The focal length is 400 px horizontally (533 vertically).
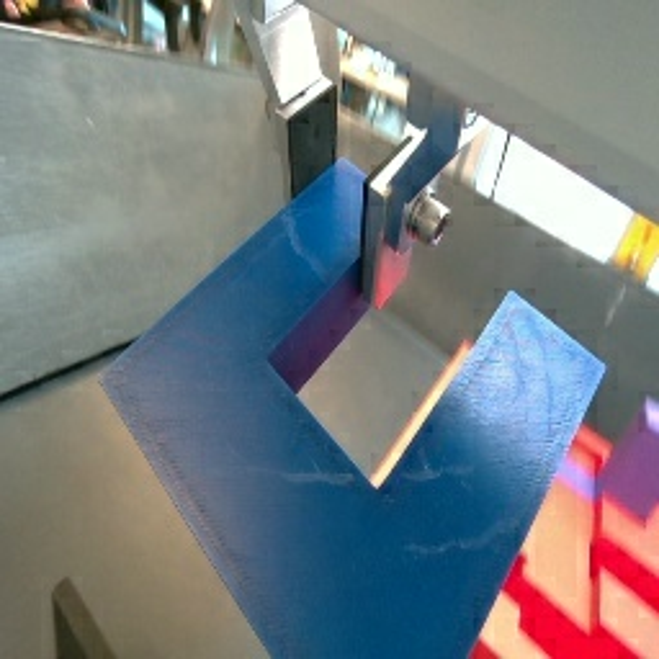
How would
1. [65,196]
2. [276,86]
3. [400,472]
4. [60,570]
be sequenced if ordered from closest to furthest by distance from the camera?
1. [400,472]
2. [276,86]
3. [60,570]
4. [65,196]

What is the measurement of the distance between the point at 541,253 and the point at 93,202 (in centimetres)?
44.3

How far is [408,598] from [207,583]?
0.495 ft

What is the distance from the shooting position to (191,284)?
0.395m

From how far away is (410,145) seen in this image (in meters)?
0.159

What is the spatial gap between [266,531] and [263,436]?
25mm

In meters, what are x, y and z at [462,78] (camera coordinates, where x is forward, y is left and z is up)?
(0.093, -0.032, 0.044)

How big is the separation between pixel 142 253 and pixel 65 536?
196 mm

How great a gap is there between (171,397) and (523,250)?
41.1cm

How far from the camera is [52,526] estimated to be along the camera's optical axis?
0.227 m

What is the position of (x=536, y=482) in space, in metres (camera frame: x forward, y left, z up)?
(0.139, -0.075, -0.040)

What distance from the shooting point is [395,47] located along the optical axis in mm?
96

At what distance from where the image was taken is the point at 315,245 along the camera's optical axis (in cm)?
18.6

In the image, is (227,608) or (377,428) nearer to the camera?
(227,608)

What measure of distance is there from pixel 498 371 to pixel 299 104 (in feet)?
0.401

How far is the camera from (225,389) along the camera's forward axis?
0.155 m

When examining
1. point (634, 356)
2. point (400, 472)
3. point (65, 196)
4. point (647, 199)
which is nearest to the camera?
point (647, 199)

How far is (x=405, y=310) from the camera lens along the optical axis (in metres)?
0.513

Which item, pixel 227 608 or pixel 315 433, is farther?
pixel 227 608

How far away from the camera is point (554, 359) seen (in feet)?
0.531

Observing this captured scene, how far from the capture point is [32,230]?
0.977 ft

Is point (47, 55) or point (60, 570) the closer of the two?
point (60, 570)

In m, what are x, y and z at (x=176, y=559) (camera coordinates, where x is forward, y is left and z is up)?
(0.235, 0.086, -0.102)
